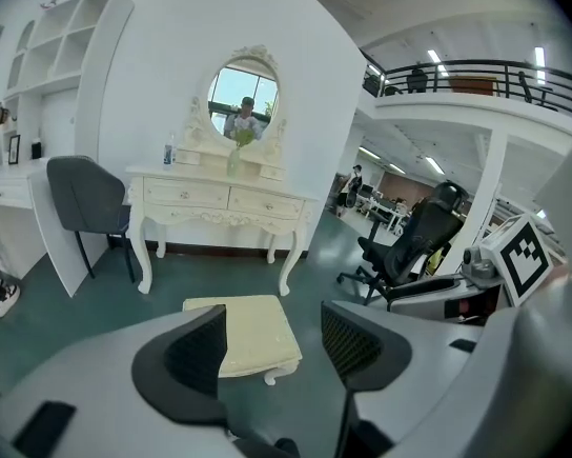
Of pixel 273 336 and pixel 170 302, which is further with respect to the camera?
pixel 170 302

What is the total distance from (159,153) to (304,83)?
108.5 centimetres

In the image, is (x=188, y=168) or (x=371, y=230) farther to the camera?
(x=371, y=230)

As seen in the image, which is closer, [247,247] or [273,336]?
[273,336]

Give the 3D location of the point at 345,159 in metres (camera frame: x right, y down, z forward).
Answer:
(1.708, -1.963, 4.202)

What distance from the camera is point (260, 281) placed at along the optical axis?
1.205 metres

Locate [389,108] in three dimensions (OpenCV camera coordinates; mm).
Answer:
(2165, -2430, 2502)

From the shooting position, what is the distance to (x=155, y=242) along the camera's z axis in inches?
40.36

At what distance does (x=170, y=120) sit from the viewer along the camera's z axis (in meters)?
0.709

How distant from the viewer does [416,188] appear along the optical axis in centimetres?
501.6

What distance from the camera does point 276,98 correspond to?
2.899 feet

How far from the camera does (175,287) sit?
869 millimetres

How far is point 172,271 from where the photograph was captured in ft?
3.207

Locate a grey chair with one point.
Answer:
(88, 197)

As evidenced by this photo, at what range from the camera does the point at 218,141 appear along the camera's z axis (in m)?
0.871

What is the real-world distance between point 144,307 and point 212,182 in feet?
2.720

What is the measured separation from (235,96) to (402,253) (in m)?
1.566

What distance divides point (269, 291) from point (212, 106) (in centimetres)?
132.1
